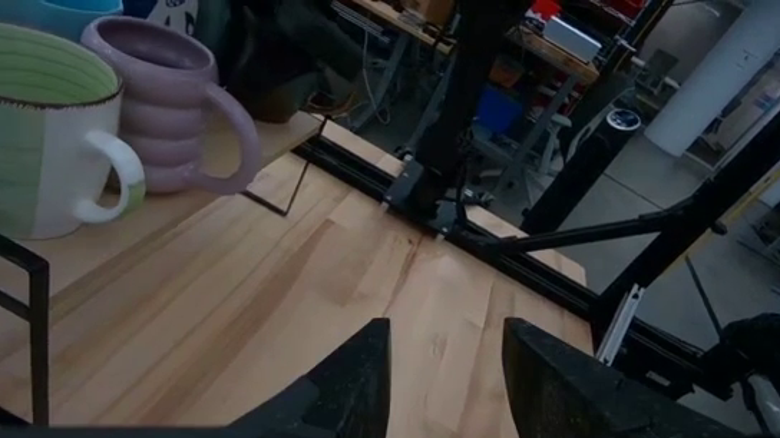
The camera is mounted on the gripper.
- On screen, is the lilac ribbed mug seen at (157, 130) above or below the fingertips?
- above
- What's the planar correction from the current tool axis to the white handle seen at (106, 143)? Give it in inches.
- 6.9 in to the left, 1.2 in up
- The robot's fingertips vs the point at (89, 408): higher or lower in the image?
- higher
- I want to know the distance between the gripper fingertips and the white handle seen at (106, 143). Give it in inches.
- 9.4 in
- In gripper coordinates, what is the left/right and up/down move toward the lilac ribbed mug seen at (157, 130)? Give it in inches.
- 7.5 in to the left, 1.2 in up
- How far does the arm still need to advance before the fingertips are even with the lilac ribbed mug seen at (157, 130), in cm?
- 24.0 cm
